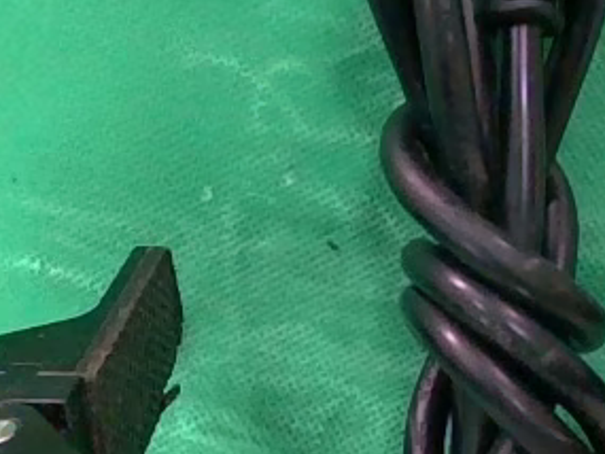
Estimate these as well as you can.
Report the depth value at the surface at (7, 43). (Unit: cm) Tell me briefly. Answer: Estimated at 17.1 cm.
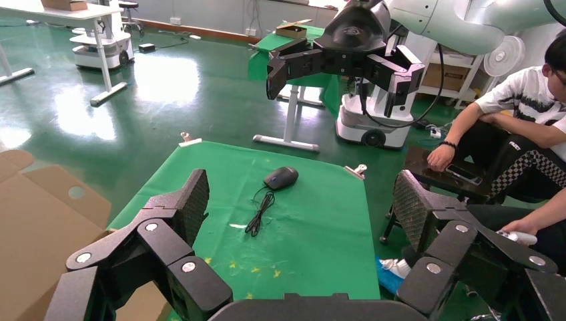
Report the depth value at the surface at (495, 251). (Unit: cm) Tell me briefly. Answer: Estimated at 9.8 cm.
